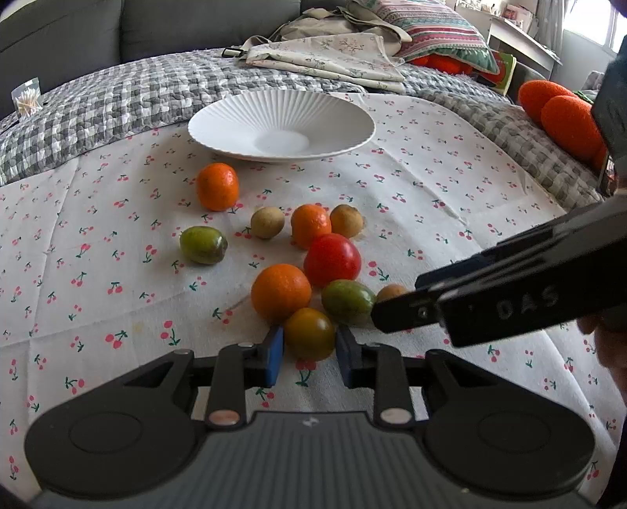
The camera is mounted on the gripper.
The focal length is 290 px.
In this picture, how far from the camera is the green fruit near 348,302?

0.172 m

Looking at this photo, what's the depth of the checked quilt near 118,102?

0.323 m

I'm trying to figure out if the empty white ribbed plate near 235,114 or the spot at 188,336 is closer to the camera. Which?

the spot at 188,336

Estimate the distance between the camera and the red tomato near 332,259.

0.190 m

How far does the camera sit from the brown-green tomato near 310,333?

0.154 m

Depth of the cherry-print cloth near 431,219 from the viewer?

0.261 m

